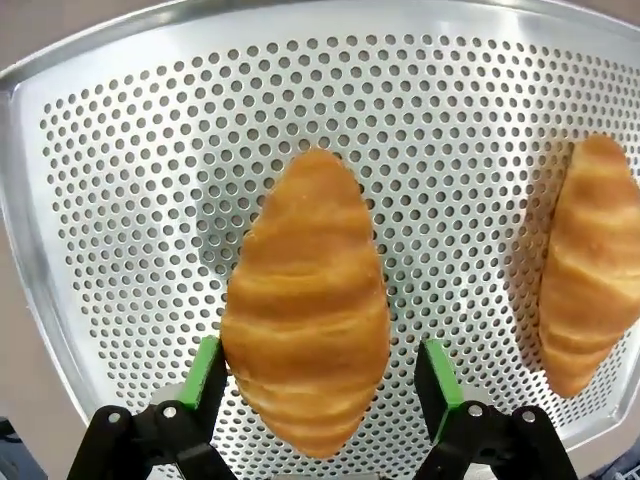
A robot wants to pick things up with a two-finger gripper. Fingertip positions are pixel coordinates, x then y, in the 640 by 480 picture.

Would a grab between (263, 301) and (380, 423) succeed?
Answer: No

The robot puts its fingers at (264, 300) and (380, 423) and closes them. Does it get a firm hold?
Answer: No

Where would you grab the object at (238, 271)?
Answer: [[203, 333], [406, 313]]

